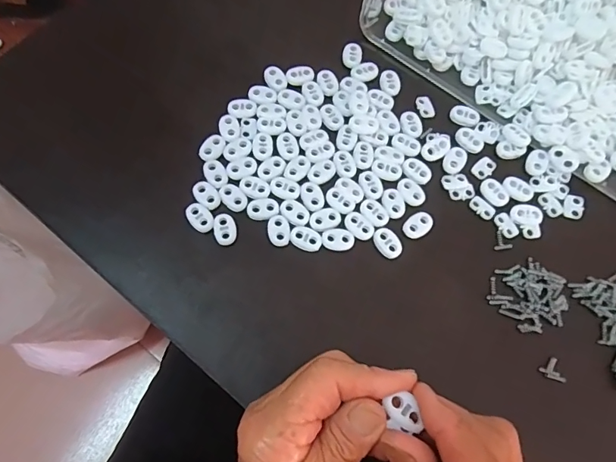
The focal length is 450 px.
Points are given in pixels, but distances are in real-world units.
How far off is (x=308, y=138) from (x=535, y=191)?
0.17m

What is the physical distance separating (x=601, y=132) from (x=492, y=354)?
0.613ft

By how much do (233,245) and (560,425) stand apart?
0.24 m

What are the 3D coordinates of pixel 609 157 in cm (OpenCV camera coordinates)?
(22.1, -5.4, 34.3)

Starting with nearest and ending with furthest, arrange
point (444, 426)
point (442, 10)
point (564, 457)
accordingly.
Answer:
point (444, 426) < point (564, 457) < point (442, 10)

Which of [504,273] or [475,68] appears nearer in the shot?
[504,273]

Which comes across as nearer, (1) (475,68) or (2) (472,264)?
(2) (472,264)

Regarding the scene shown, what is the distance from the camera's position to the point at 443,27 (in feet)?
1.16

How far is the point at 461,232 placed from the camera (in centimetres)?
32.6

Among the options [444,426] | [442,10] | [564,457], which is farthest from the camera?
[442,10]

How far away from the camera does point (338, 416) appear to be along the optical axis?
0.698ft

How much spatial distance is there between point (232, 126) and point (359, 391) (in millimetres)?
215

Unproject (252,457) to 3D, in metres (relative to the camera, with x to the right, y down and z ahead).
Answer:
(-0.025, 0.101, 0.196)

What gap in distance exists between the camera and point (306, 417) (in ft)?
0.65

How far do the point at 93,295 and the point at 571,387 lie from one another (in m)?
0.47

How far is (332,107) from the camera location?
348 millimetres

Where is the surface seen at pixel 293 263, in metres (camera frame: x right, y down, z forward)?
(-0.010, 0.023, 0.307)

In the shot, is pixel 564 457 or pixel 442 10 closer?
pixel 564 457

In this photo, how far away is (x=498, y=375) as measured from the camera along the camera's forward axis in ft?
0.98

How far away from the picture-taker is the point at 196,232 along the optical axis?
30.4 centimetres

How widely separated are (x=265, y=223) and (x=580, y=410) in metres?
0.24

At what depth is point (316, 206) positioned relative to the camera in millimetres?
319

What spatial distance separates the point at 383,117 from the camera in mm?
347
